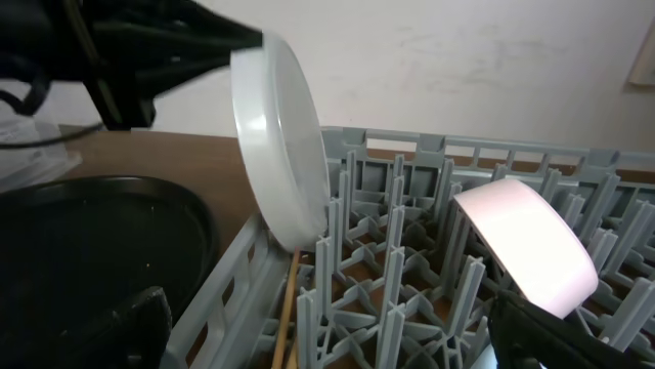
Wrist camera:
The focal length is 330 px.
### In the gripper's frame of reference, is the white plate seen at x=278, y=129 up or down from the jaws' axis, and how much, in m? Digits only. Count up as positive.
+0.018

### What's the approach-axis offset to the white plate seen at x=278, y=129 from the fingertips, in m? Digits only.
0.122

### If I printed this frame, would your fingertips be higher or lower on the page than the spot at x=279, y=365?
higher

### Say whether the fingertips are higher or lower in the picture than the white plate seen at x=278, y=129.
lower

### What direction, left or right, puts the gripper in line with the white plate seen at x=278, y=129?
left

